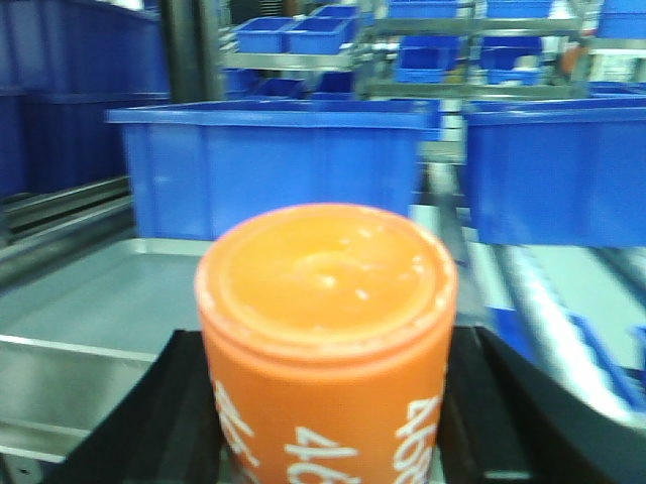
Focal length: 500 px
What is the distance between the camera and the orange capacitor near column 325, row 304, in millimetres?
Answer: 80 millimetres
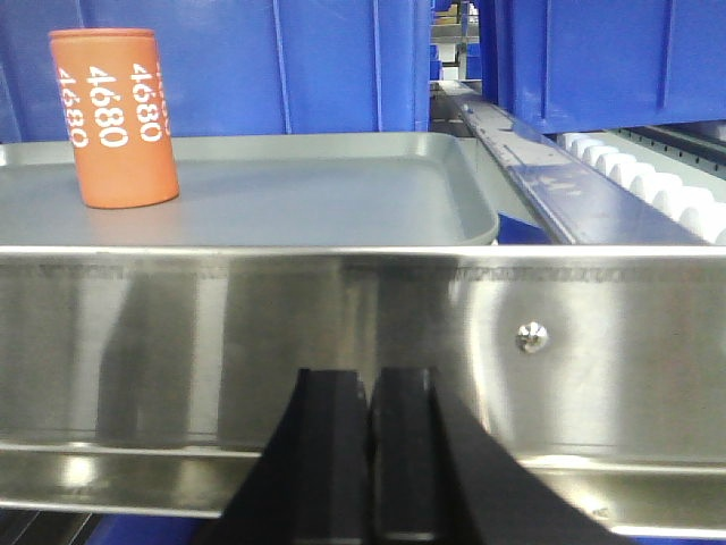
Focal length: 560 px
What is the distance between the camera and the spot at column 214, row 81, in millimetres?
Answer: 401 millimetres
